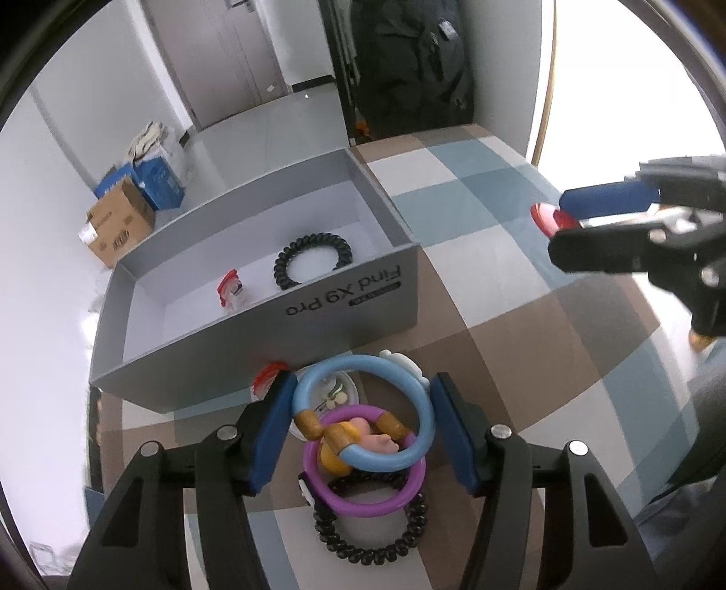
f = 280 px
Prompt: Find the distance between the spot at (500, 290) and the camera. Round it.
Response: It's about 6 inches away.

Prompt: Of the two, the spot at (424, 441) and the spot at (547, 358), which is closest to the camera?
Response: The spot at (424, 441) sits closer.

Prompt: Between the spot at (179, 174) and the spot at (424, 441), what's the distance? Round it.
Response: Estimated: 62 inches.

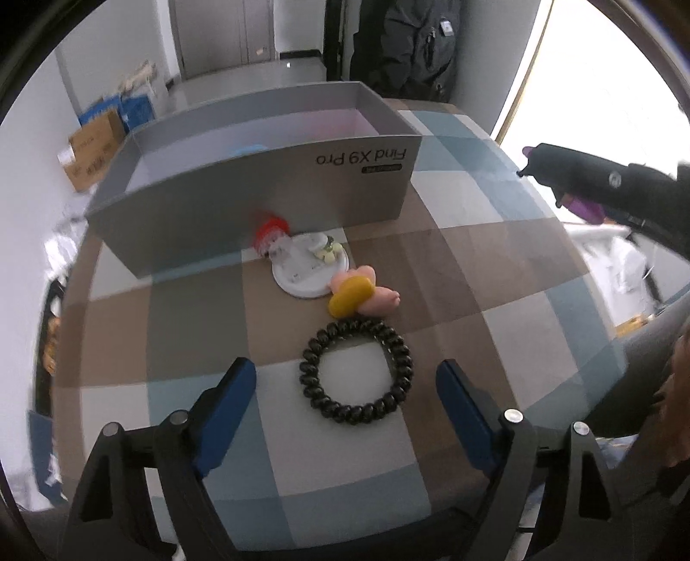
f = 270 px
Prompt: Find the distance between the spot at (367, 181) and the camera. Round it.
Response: It's about 5 inches away.

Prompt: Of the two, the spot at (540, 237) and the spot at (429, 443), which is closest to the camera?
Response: The spot at (429, 443) sits closer.

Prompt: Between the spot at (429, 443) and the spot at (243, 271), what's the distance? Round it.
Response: Estimated: 5 inches.

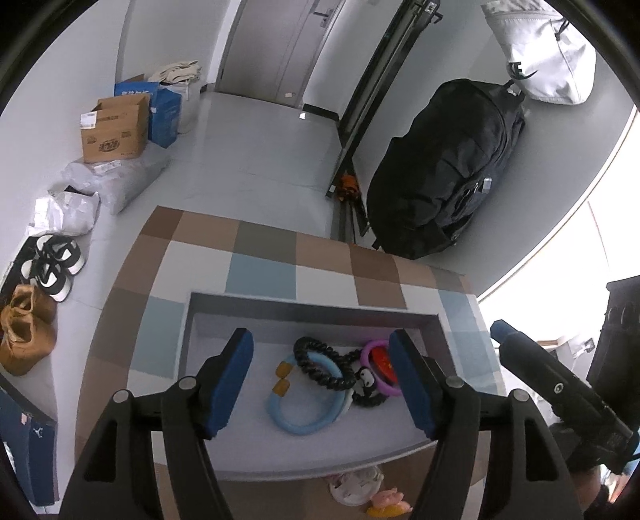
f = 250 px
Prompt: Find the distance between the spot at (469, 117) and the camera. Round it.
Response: It's about 12 inches away.

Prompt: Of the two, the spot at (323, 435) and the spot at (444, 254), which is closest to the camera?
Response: The spot at (323, 435) sits closer.

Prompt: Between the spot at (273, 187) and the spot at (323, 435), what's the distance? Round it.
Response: Estimated: 40 inches.

